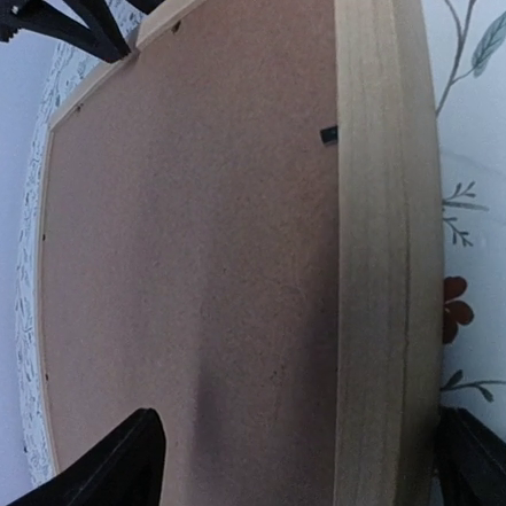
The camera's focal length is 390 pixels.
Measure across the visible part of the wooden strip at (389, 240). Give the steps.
Physical size ≈ 2.7 cm
Endpoints: (341, 240), (441, 240)
Apparent size = 441 - 341 = 100 px
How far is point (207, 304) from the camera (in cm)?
14.7
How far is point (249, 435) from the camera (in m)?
0.129
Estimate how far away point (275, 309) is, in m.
0.125
